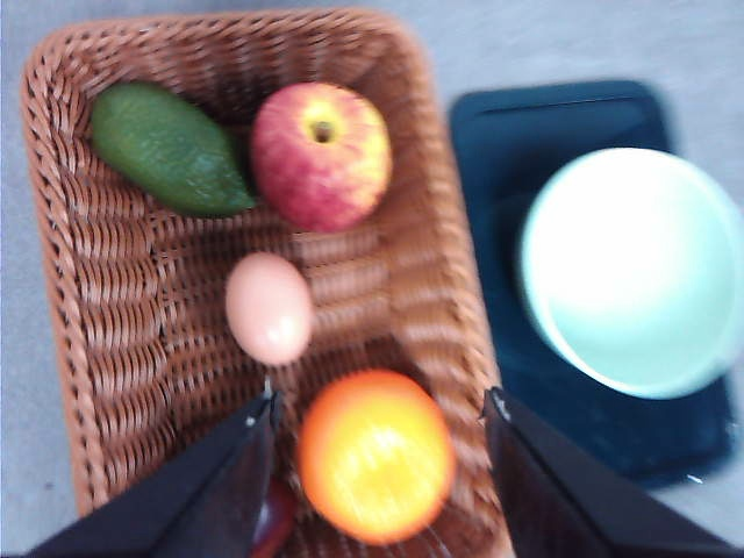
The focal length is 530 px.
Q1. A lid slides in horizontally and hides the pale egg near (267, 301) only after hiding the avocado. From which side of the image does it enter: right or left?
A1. Left.

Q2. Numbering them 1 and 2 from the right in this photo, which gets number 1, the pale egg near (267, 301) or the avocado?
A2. The pale egg.

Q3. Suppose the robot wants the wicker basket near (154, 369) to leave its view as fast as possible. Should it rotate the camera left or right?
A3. Right.

